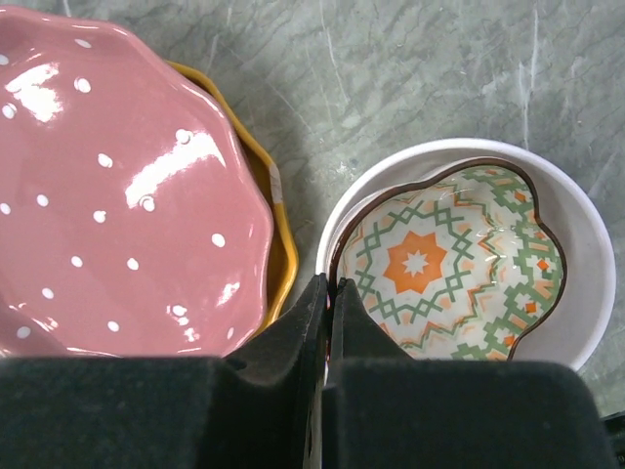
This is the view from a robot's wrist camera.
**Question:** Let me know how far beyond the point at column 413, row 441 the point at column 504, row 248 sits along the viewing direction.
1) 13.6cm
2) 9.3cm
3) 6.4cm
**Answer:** 1)

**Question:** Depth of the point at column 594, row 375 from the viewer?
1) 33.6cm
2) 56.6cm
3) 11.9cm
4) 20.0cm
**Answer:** 4)

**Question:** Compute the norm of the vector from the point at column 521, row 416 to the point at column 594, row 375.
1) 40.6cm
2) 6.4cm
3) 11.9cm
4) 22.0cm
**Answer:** 4)

